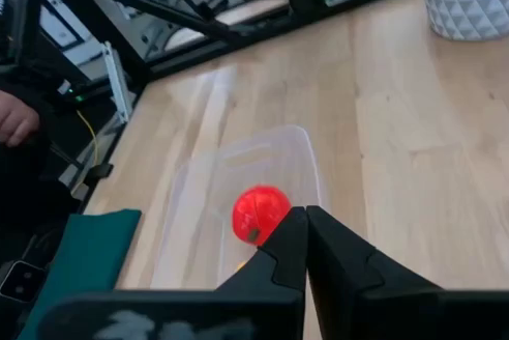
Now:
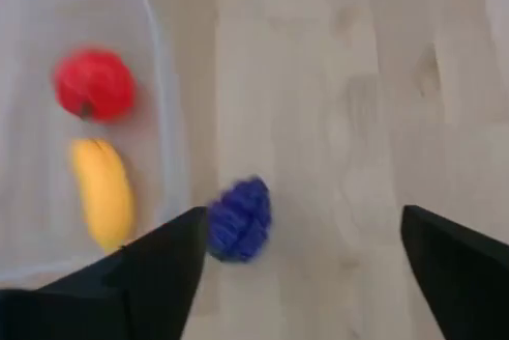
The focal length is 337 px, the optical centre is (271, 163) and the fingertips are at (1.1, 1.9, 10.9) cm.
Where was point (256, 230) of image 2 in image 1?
out of view
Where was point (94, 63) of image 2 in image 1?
[264, 195]
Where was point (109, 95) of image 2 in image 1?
[273, 221]
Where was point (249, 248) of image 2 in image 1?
out of view
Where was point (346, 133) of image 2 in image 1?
out of view
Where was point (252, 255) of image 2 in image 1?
out of view
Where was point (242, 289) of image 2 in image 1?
out of view
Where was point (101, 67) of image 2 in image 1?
[269, 198]
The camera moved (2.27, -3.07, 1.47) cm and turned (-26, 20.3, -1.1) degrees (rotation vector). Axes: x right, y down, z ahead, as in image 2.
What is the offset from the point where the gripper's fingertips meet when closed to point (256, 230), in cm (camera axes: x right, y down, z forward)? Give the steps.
Same point in image 1: out of view, so can't triangulate
Depth ≈ 23.6 cm
Right of the camera = (x − centre x) × depth / focal length = (256 − 271) × 23.6 / 337 = -1.1 cm
Down from the camera = (y − centre y) × depth / focal length = (230 − 163) × 23.6 / 337 = 4.7 cm
Offset = (right, down, depth) − fingertips = (-1.1, 4.7, 23.6) − (1.1, 1.9, 10.9) = (-2.2, 2.8, 12.7) cm
Between the fingers? no
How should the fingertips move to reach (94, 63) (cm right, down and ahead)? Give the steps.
Same point in image 1: (264, 195)
Lens distortion: small
With the camera's turn undone = (264, 195) rotated by (26, -20.3, 1.1) degrees = (132, 29)
Disparity in x = 132 − 94 = 38 px
Pixels from centre = 132 − 271 = -139 px
Depth = (focal length × move right − pixels from centre × move ahead) / disparity = (337 × 2.27 − (-139) × 1.47) / 38 = (764.99 − (-204.33)) / 38 = 969.32 / 38 = 25.5 cm
Right of the camera ≈ -13.6 cm
Down from the camera ≈ -7.6 cm
Offset = (right, down, depth) − fingertips = (-13.6, -7.6, 25.5) − (1.1, 1.9, 10.9) = (-14.7, -9.5, 14.6) cm
Between the fingers? no
